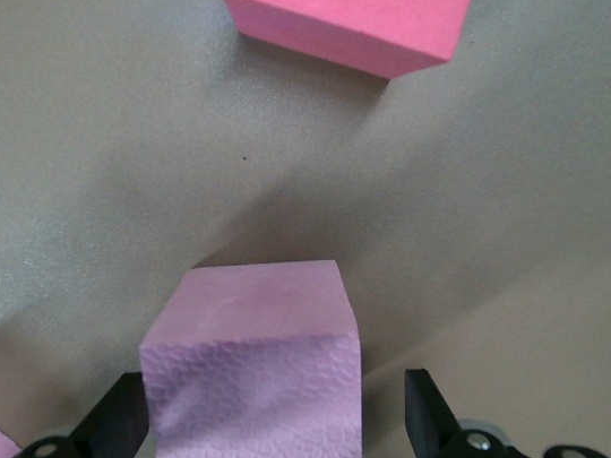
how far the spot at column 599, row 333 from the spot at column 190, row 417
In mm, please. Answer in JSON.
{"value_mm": 175}
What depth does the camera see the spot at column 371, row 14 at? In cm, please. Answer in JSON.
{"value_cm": 10.2}
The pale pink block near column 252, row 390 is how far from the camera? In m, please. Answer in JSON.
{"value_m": 0.118}
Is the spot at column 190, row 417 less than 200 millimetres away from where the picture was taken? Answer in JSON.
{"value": true}
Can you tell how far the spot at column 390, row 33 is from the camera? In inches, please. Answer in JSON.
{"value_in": 4.1}
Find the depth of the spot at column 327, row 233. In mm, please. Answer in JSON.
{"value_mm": 175}
